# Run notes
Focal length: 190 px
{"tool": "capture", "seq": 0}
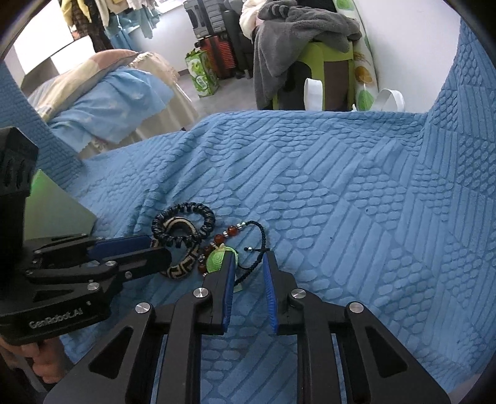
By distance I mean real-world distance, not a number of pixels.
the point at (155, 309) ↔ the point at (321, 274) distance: 10.7cm
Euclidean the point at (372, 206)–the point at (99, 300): 20.0cm
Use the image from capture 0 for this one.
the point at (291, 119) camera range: 21.4cm
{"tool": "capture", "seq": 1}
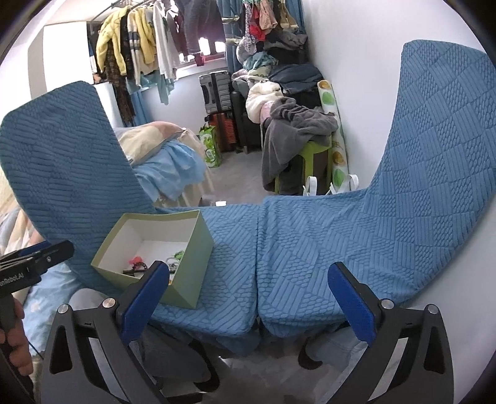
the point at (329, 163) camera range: 96.6cm
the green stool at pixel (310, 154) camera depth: 82.5cm
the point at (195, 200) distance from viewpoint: 105.5cm
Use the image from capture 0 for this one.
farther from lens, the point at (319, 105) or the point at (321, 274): The point at (319, 105)
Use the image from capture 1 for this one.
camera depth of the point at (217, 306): 33.1cm
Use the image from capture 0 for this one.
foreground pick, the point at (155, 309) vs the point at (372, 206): The point at (155, 309)
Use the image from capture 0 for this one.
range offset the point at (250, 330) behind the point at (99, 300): 4.9cm
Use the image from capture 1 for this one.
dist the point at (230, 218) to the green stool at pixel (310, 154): 53.0cm
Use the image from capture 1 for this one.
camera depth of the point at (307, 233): 44.3cm
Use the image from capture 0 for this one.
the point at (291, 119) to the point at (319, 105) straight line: 9.7cm
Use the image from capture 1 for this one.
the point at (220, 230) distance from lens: 49.3cm
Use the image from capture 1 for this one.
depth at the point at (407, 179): 33.5cm
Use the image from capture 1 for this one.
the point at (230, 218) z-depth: 52.5cm
